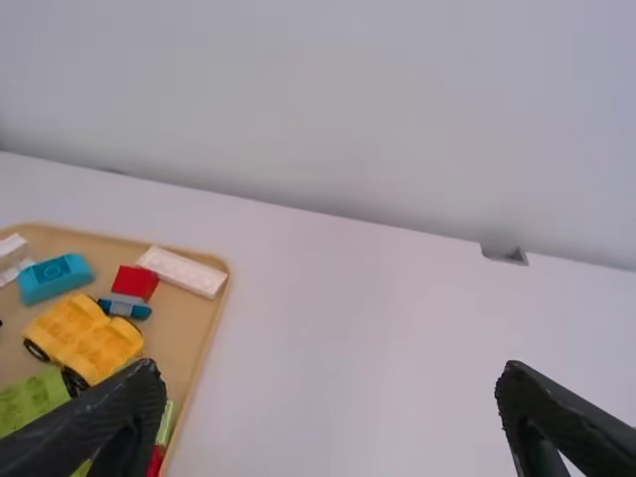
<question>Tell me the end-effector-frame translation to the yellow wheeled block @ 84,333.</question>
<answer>Left by 21.7cm, down by 15.3cm and forward by 20.4cm</answer>
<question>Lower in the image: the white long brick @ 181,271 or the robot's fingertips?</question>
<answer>The robot's fingertips</answer>
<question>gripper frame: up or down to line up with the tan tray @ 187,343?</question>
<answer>Down</answer>
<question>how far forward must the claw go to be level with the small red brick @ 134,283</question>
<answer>26.0cm</answer>
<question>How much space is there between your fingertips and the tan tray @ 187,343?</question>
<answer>32.1cm</answer>
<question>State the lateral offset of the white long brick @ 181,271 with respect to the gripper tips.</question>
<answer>Left by 15.9cm</answer>
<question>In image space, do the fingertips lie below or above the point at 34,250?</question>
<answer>Below</answer>
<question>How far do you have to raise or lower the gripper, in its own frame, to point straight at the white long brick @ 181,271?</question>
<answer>Down by 14.2cm</answer>
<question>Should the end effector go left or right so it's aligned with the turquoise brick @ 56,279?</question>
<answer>Left</answer>
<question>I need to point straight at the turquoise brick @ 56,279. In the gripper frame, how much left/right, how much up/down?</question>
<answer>Left by 26.8cm and down by 12.8cm</answer>
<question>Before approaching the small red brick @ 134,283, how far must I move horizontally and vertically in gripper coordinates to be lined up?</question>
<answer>Left by 19.4cm and down by 13.6cm</answer>
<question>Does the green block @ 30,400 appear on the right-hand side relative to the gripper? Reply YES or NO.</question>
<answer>NO</answer>
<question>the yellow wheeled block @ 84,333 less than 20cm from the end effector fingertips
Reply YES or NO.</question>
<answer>NO</answer>
